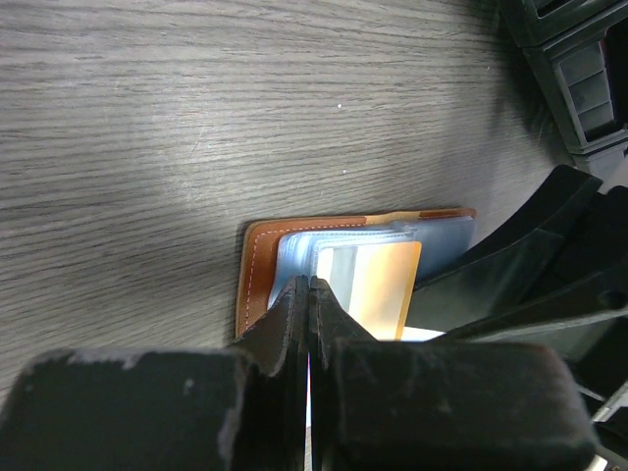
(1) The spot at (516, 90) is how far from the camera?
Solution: Approximately 22.6 cm.
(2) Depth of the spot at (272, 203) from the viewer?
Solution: Roughly 13.7 cm from the viewpoint.
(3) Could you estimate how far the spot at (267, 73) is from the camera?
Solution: Looks like 11.9 cm.
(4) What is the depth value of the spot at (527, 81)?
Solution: The spot at (527, 81) sits about 23.0 cm away.
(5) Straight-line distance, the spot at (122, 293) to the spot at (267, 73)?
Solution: I'd say 8.0 cm.
